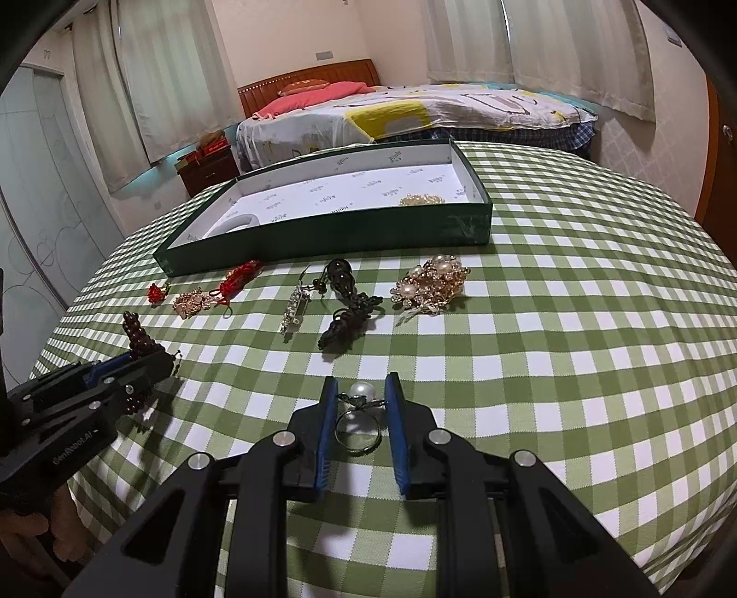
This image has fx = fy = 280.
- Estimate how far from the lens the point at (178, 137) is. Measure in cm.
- 164 cm
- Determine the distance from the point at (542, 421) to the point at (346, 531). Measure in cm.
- 10 cm
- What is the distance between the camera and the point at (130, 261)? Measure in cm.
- 38 cm
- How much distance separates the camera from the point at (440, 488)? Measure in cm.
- 6 cm
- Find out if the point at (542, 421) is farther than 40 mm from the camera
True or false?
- true
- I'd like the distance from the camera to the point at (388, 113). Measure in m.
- 0.53 m
